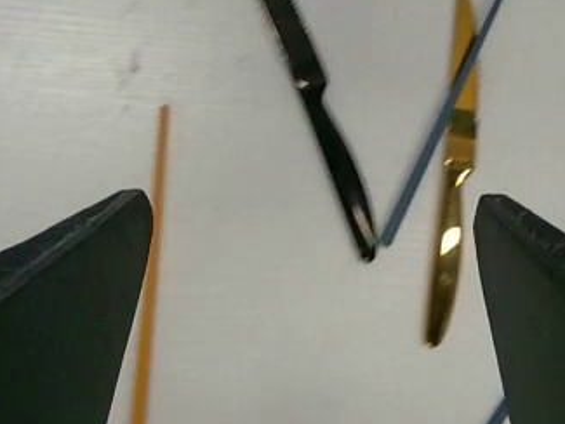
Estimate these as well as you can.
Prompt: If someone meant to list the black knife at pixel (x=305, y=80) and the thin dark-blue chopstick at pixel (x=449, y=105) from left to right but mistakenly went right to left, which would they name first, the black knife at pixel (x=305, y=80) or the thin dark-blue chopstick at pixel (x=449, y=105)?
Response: the thin dark-blue chopstick

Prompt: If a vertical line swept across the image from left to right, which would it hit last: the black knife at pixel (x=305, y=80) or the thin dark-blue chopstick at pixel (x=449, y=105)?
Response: the thin dark-blue chopstick

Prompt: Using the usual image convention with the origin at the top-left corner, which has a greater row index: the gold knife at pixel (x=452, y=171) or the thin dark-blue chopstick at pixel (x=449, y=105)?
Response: the gold knife

